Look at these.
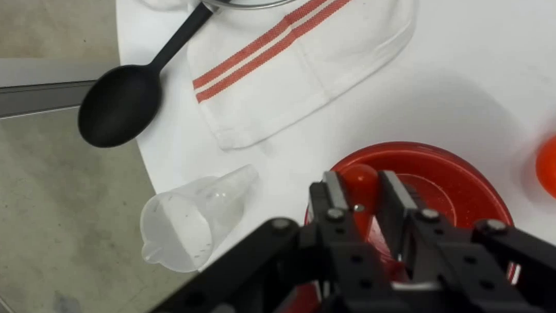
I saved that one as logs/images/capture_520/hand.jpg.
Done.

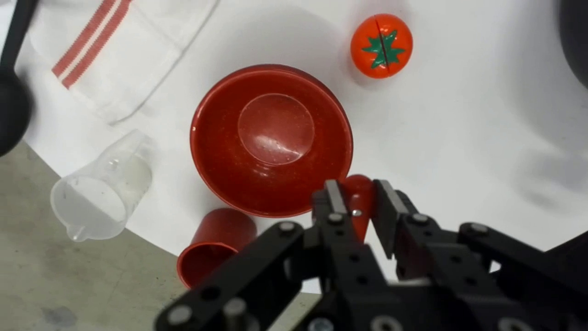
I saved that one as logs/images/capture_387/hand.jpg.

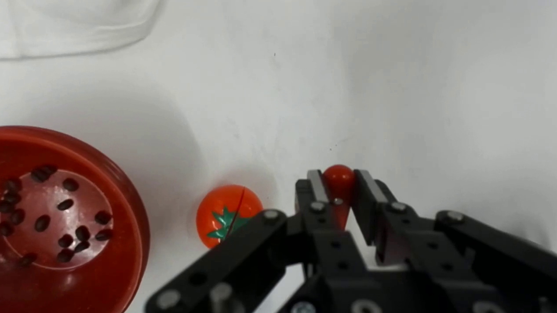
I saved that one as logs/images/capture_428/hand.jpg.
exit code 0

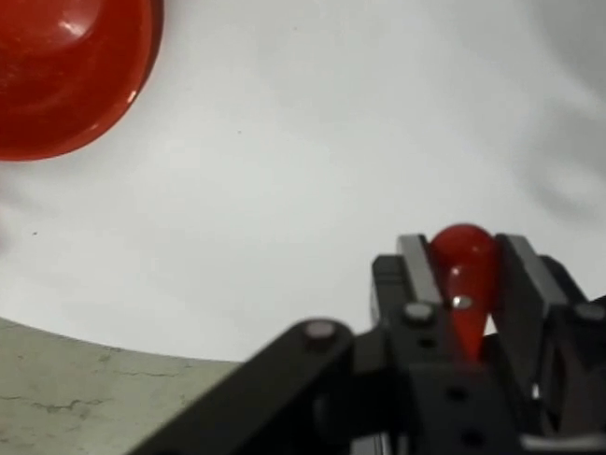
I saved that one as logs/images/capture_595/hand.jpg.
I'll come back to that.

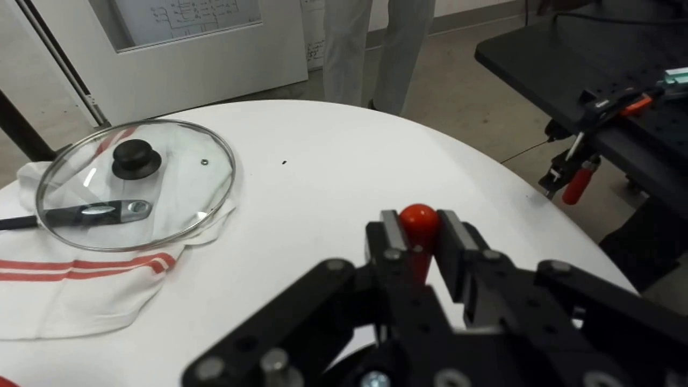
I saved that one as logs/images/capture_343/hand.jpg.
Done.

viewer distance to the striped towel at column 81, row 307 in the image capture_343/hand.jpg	43.7 cm
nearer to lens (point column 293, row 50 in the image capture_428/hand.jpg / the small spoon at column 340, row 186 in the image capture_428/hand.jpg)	the small spoon at column 340, row 186 in the image capture_428/hand.jpg
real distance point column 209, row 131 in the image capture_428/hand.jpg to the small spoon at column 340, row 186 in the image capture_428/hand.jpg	16.2 cm
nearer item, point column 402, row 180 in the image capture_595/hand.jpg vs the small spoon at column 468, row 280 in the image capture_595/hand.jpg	the small spoon at column 468, row 280 in the image capture_595/hand.jpg
